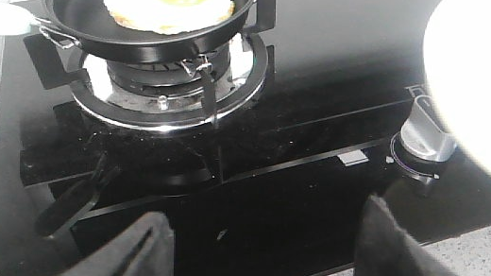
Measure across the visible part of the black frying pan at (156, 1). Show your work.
Real size ≈ 15.7 cm
Opposite edges: (42, 1), (254, 1)
Size in the image = 254 - 42 = 212 px
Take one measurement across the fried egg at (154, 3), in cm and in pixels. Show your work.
Real size ≈ 10.4 cm
Opposite edges: (104, 3), (233, 3)
Size in the image = 233 - 104 = 129 px
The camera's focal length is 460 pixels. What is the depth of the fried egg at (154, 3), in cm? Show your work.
Distance from the camera = focal length · real size / size in the image = 460 · 10.4 / 129 = 37.1 cm
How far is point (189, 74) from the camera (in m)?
0.34
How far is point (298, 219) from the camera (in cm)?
31.3
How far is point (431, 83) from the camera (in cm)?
27.6
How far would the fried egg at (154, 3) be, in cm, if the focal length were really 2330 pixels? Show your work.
Distance from the camera = focal length · real size / size in the image = 2330 · 10.4 / 129 = 187.8 cm
